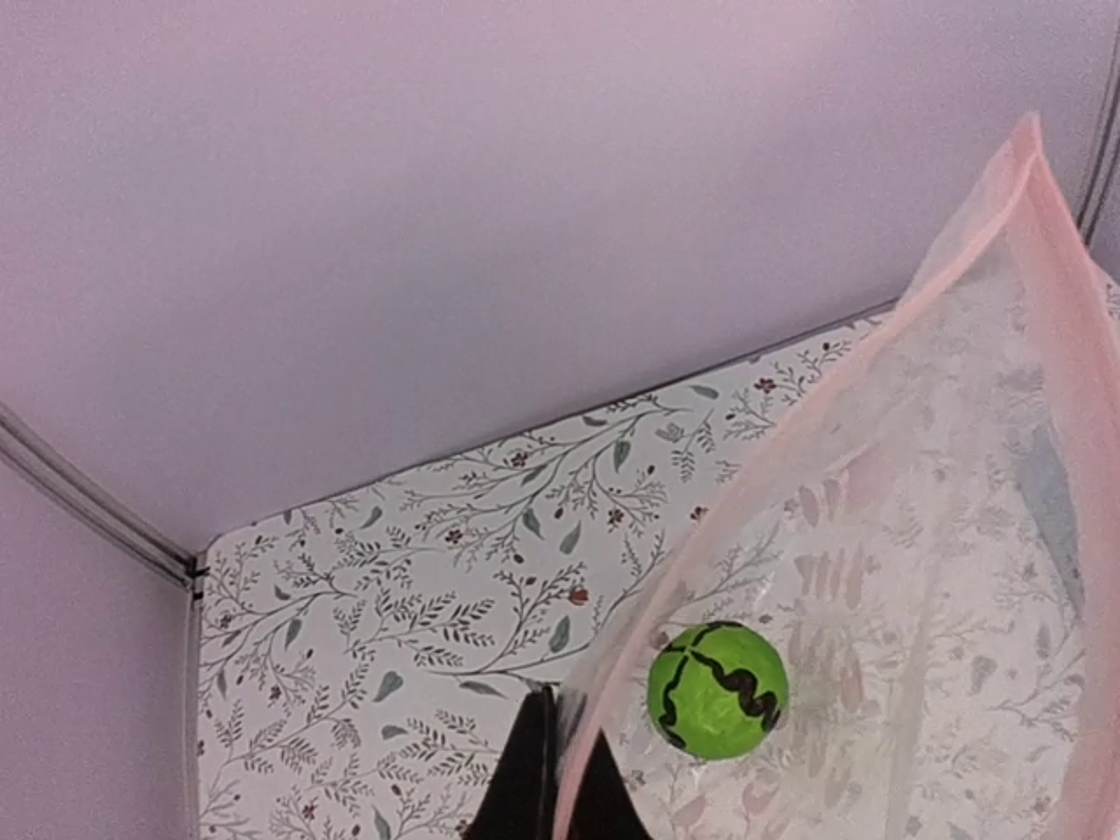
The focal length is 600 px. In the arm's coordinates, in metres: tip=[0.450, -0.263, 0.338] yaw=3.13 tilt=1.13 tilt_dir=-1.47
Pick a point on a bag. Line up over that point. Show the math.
Bag: pixel (916, 538)
Going straight down, the gripper lands at: (667, 786)
Error right in the image: about 0.214 m
Error up in the image: about 0.159 m
Image right, in the arm's axes = (cos(yaw), sin(yaw)) = (cos(3.13), sin(3.13)) = (-1.000, 0.012)
Image up, in the arm's axes = (-sin(yaw), cos(yaw)) = (-0.012, -1.000)
Move = error right * image right + error up * image up = 0.214 * (-1.000, 0.012) + 0.159 * (-0.012, -1.000) = (-0.216, -0.156) m
Goal = tip + move = (0.450, -0.263) + (-0.216, -0.156) = (0.234, -0.419) m
Distance to move = sqrt((-0.216)^2 + (-0.156)^2) = 0.266 m
Lined up before the move (within 0.02 m)? 0.266 >= 0.02, so no
